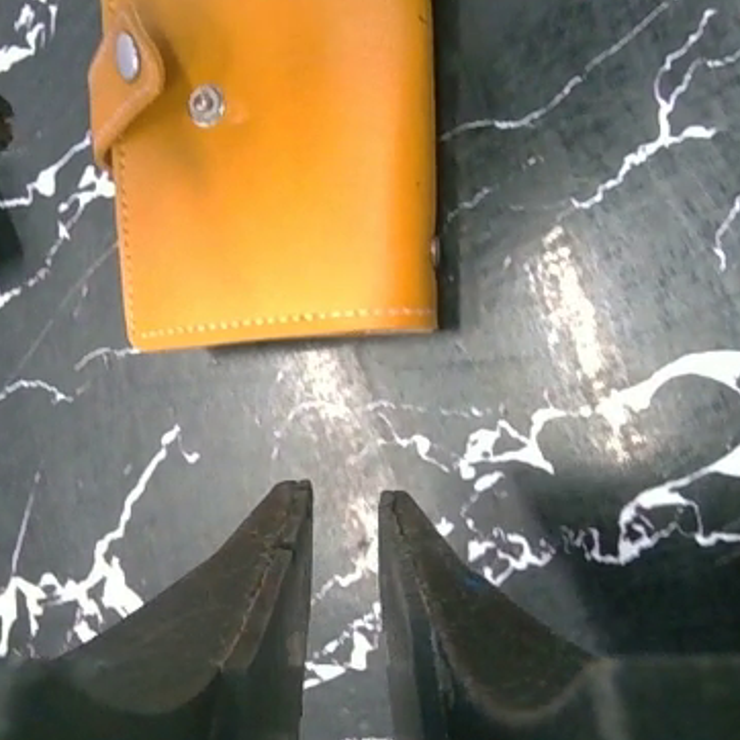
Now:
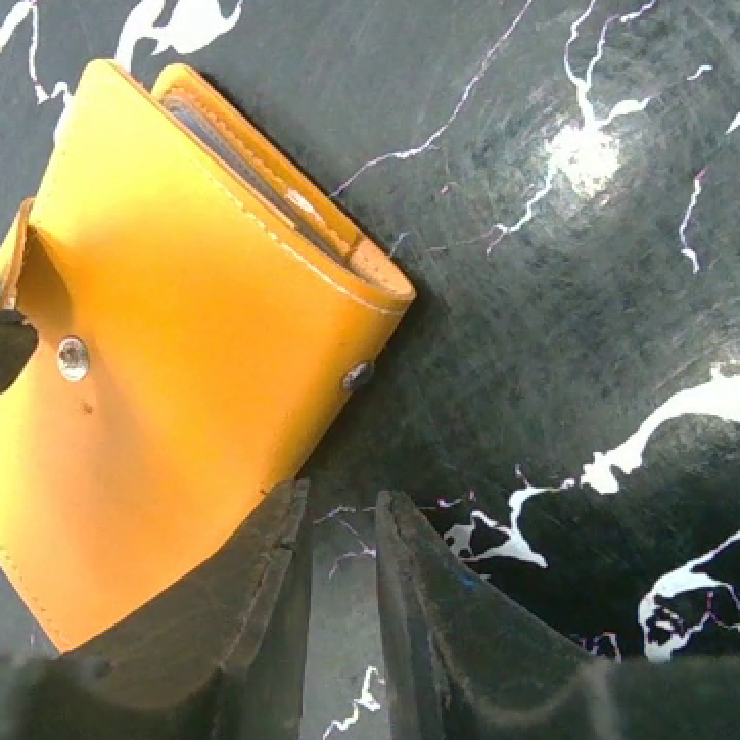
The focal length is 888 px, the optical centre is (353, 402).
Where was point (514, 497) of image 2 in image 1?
[537, 414]
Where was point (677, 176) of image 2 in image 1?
[724, 194]
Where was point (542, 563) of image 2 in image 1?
[550, 470]
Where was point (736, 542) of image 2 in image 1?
[707, 474]
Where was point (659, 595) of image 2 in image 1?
[639, 506]
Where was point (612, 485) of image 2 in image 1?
[620, 418]
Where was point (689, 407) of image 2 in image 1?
[695, 369]
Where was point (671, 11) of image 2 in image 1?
out of view
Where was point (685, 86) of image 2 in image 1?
out of view
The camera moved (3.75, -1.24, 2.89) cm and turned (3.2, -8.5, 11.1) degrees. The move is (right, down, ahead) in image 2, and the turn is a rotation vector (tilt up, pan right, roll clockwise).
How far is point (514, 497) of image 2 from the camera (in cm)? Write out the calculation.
Match in image 1: (537, 414)
Lens distortion: small
Without the rotation = (537, 414) rotated by (-3.2, 8.5, -11.1) degrees = (683, 415)
Disparity in x = 683 - 514 = 169 px
Pixels from centre = 683 - 353 = 330 px
Depth = (focal length * move right - pixels from centre * move ahead) / disparity = (888 * 3.75 - 330 * 2.89) / 169 = (3330 - 953.7) / 169 = 2376.3 / 169 = 14.1 cm
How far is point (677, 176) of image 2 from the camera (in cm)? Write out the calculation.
Match in image 1: (724, 194)
Lens distortion: small
Without the rotation = (724, 194) rotated by (-3.2, 8.5, -11.1) degrees = (836, 148)
Disparity in x = 836 - 677 = 159 px
Pixels from centre = 836 - 353 = 483 px
Depth = (focal length * move right - pixels from centre * move ahead) / disparity = (888 * 3.75 - 483 * 2.89) / 159 = (3330 - 1395.87) / 159 = 1934.13 / 159 = 12.2 cm
